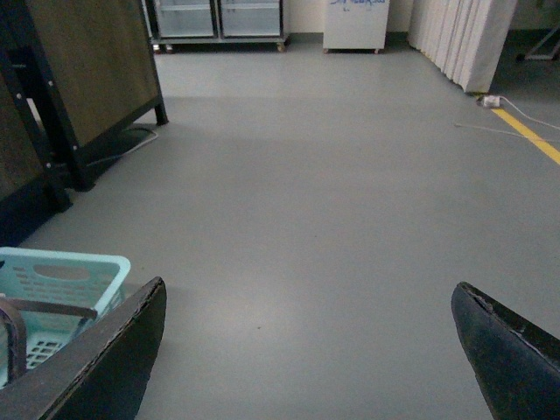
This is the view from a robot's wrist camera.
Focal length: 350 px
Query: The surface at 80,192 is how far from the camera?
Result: 46 inches.
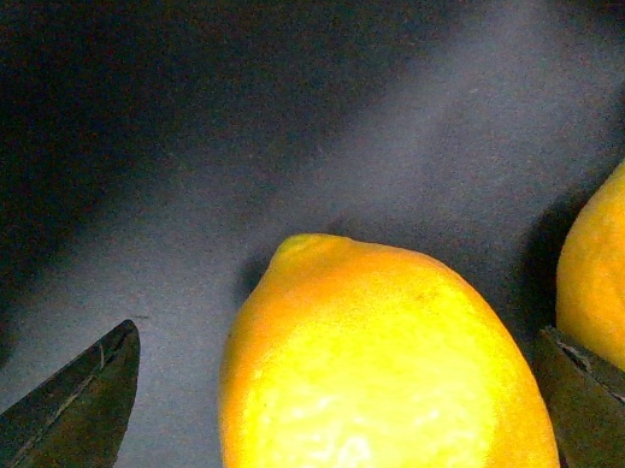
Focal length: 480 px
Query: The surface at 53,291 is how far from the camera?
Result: 5 inches.
